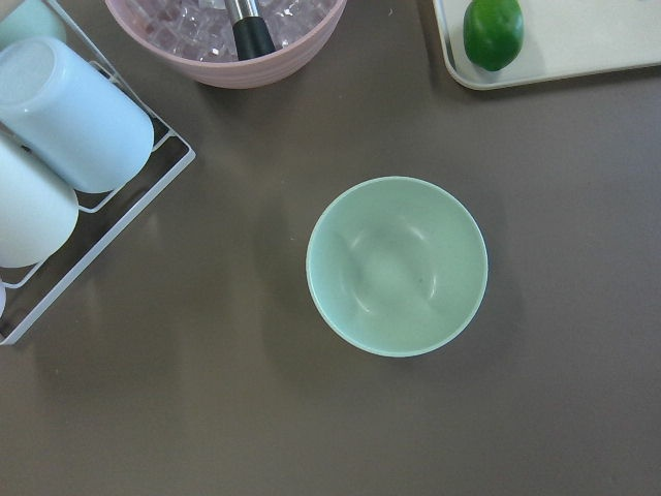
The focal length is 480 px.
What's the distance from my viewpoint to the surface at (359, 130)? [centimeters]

approx. 43.4 cm

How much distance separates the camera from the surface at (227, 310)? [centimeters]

approx. 40.7 cm

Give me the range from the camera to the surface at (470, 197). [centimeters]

approx. 42.3 cm

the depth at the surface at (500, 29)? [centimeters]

approx. 39.5 cm

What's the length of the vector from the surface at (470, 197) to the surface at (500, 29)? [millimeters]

approx. 139 mm

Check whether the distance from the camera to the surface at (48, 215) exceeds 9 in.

yes

